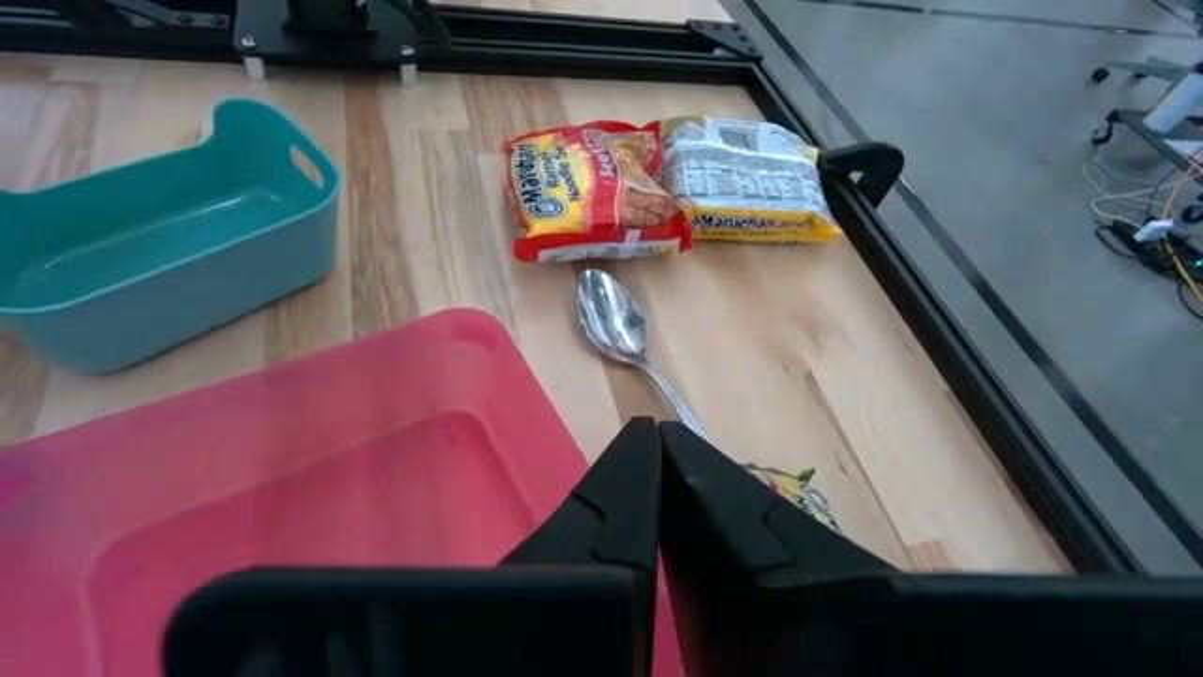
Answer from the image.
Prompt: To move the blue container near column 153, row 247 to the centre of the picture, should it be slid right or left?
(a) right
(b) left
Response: (a) right

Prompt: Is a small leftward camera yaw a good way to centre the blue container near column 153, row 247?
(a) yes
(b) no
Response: (a) yes

